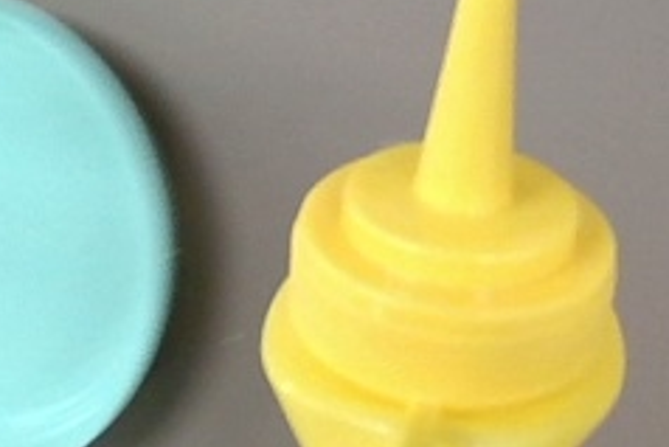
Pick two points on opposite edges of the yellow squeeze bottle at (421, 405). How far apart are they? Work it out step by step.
Physical size: about 4.1 cm
Edges: (287, 416), (617, 389)
Size in pixels = sqrt((617 - 287)^2 + (416 - 389)^2) = 331 px
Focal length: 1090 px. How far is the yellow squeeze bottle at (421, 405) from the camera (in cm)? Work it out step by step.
Distance = focal length * physical size / size in pixels = 1090 * 4.1 / 331 = 13.5 cm
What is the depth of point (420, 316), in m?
0.123
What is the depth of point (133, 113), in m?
0.406
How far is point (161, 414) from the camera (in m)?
0.438
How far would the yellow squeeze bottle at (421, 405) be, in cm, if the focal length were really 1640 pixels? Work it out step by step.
Distance = focal length * physical size / size in pixels = 1640 * 4.1 / 331 = 20.3 cm
